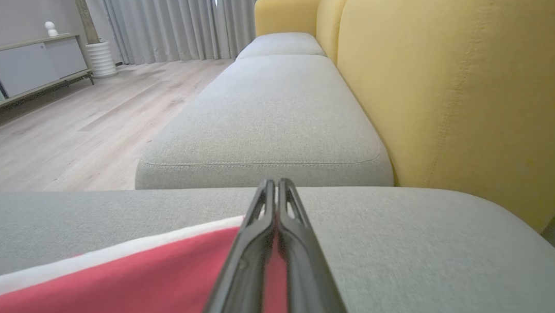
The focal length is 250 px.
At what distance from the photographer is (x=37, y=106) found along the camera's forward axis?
2094 millimetres

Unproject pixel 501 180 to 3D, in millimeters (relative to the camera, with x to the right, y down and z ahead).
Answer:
(382, 41, 426)

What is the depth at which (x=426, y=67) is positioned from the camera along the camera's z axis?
43.8 centimetres

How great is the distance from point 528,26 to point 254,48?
1.55m

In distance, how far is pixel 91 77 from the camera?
8.579ft

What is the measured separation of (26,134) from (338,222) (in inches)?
85.34

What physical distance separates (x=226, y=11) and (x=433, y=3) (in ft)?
10.76

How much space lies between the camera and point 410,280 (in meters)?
0.23

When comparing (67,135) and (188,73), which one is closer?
(67,135)

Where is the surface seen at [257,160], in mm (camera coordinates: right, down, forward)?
(-40, 9, 505)

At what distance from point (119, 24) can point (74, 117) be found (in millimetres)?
2162

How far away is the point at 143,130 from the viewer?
1519 mm

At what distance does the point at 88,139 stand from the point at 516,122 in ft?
5.97

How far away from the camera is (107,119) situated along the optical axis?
1.72 m

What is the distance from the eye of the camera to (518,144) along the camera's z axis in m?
0.39

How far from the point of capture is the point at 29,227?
305 millimetres

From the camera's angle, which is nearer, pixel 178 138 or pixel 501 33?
pixel 501 33

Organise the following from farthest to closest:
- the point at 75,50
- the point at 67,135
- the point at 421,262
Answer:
the point at 75,50 > the point at 67,135 > the point at 421,262

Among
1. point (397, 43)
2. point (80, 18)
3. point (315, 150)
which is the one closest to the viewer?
point (315, 150)

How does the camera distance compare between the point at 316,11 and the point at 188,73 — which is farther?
the point at 188,73

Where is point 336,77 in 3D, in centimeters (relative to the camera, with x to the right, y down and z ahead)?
(22.3, -29.6, 97.2)

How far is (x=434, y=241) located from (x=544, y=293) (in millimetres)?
98

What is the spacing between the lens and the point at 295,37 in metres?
2.05
